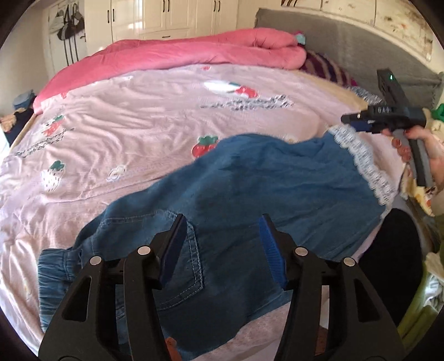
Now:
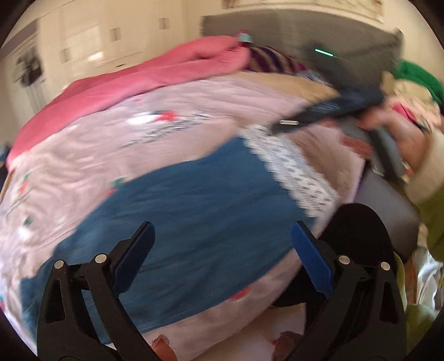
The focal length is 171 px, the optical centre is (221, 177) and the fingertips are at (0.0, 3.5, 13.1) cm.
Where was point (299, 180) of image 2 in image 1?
[372, 174]
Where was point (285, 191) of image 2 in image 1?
[364, 181]
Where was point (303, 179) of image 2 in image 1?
[374, 174]
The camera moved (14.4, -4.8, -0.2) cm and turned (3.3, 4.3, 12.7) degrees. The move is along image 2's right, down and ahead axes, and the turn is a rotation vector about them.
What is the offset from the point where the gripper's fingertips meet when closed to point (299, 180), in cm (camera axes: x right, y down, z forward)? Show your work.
In image 1: (372, 174)
Lens distortion: too large to triangulate
Depth ≈ 24.4 cm
Right of the camera ≈ 11.9 cm
Down from the camera ≈ 0.5 cm
Offset = (right, down, depth) - fingertips = (11.9, 0.5, 24.4) - (0.0, 3.5, 13.1) = (11.9, -3.0, 11.3) cm
Would closing now pinch that exact spot? no
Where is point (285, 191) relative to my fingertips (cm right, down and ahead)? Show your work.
In image 1: (364, 181)
Lens distortion: too large to triangulate
Depth ≈ 23.7 cm
Right of the camera ≈ 9.3 cm
Down from the camera ≈ 2.1 cm
Offset = (right, down, depth) - fingertips = (9.3, 2.1, 23.7) - (0.0, 3.5, 13.1) = (9.3, -1.4, 10.6) cm
Would closing now pinch that exact spot? no
